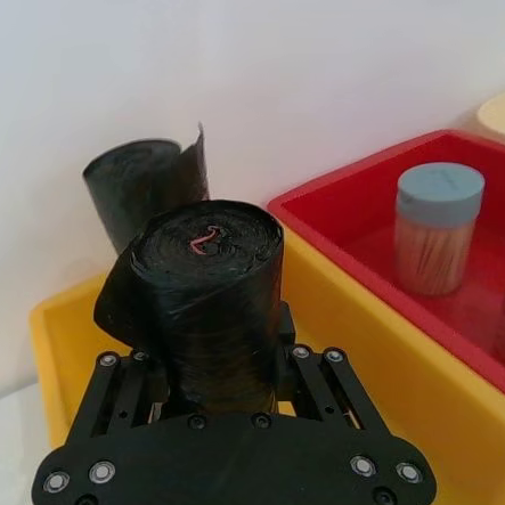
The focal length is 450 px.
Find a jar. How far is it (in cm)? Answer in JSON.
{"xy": [440, 194], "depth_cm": 27.8}
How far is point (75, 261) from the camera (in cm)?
31.0
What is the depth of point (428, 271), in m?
0.309
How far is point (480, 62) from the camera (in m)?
0.367
